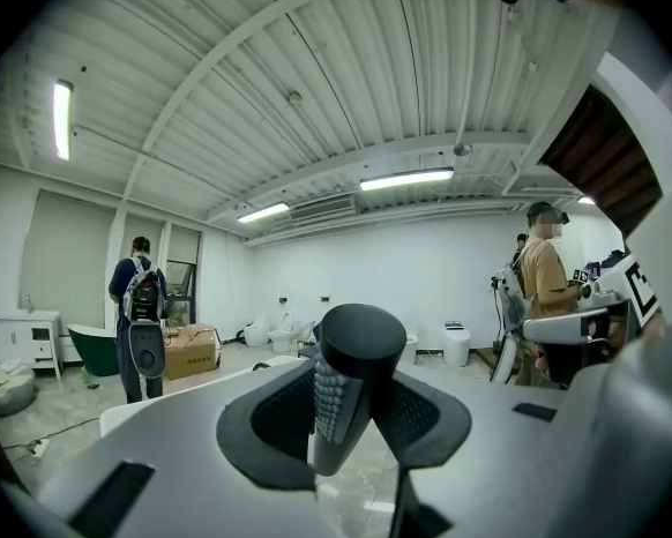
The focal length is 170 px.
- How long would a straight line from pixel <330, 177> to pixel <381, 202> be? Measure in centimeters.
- 122.9 cm.
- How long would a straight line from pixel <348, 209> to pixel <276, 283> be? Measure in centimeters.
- 253.1 cm.
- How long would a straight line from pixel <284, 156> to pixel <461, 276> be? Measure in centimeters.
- 339.9 cm.
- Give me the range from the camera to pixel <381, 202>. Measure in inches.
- 126.8 in.
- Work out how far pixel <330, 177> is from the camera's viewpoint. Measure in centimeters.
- 246.6 cm.
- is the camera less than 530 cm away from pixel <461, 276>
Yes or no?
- Yes.
